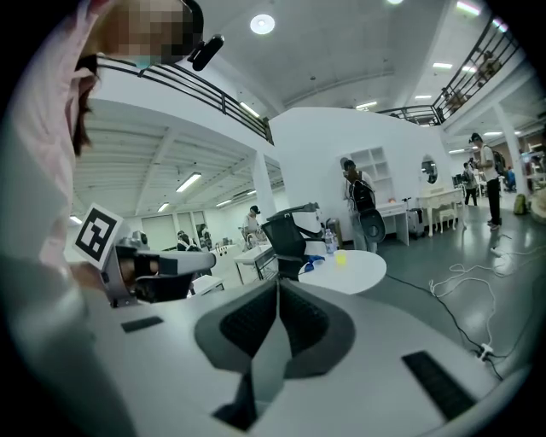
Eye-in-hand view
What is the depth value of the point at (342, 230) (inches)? 103.3in
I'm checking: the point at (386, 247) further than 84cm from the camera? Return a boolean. true
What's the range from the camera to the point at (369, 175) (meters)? 2.125m
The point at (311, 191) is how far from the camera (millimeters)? 2828mm
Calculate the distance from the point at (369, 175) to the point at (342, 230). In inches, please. 50.3in
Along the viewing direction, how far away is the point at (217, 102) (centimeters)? 178.5cm
